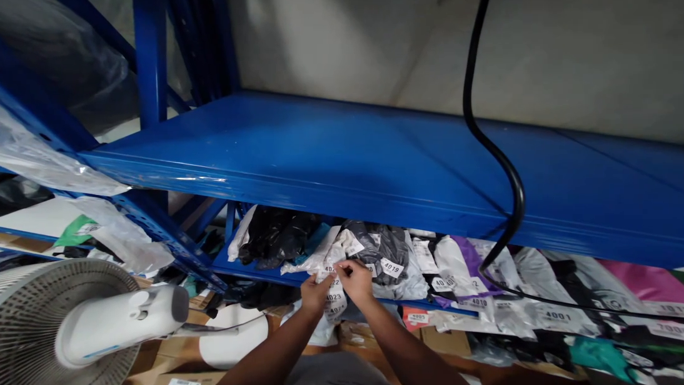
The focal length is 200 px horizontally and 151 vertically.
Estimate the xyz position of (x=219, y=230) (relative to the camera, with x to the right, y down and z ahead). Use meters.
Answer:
(-0.593, 0.246, 0.865)

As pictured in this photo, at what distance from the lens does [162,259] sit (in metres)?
0.445

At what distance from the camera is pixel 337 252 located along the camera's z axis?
52.0 centimetres

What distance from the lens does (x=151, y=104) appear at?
0.804 feet

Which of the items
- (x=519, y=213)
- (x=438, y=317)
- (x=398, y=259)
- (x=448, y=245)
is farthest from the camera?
(x=438, y=317)

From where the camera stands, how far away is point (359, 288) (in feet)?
1.389

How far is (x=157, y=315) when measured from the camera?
28.0 centimetres

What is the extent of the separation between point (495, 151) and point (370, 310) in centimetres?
39.9

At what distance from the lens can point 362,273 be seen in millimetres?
448

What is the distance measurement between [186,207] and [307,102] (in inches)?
18.32

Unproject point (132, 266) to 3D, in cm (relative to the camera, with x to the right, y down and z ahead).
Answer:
(-47.3, 22.1, 36.5)

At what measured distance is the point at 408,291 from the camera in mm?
486

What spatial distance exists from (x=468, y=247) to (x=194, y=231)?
73.3 cm

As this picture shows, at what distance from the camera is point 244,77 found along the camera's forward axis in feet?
1.421

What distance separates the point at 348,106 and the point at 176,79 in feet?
1.177

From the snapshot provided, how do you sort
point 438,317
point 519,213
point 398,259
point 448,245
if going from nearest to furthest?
point 519,213 → point 398,259 → point 448,245 → point 438,317

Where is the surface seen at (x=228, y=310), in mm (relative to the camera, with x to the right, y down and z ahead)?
(-672, 938, 1045)

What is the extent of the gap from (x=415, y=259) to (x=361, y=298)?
0.212 metres

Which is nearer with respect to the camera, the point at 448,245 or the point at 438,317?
the point at 448,245

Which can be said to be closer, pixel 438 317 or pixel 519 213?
pixel 519 213

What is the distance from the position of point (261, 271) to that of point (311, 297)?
0.200 metres

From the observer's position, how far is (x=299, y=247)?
1.356 feet
